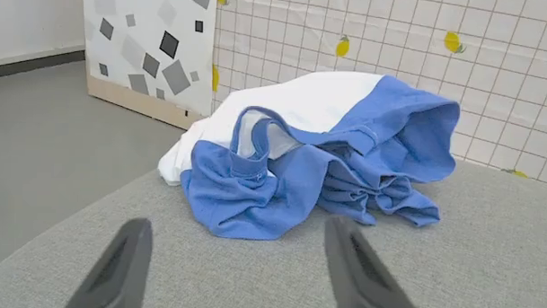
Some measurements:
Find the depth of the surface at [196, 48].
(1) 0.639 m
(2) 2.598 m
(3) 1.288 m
(3) 1.288 m

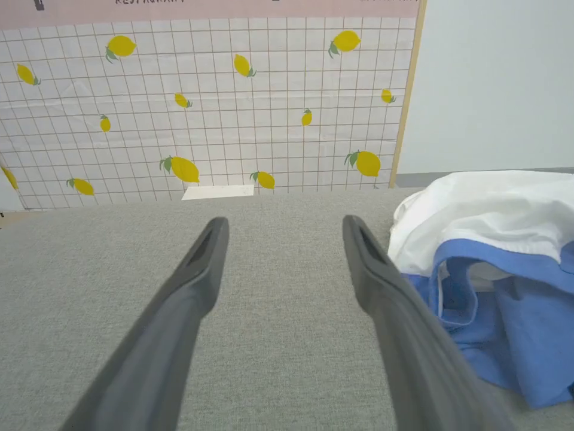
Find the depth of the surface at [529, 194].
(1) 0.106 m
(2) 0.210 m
(2) 0.210 m

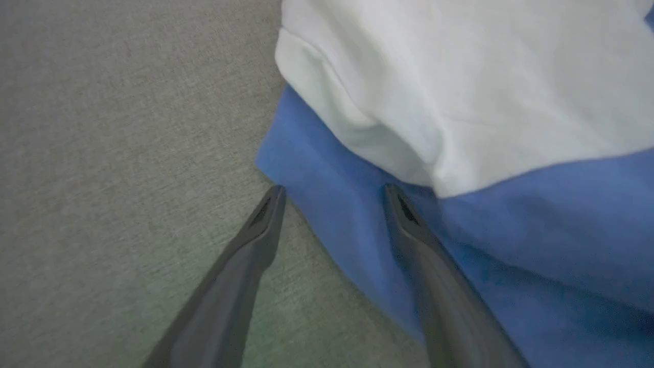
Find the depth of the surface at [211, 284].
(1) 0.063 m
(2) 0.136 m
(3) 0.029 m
(1) 0.063 m

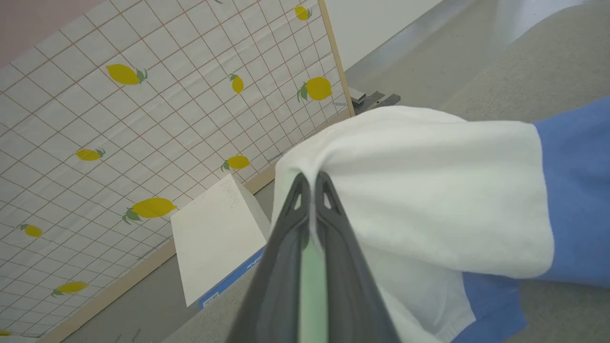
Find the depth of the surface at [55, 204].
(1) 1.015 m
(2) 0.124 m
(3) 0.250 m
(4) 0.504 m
(4) 0.504 m

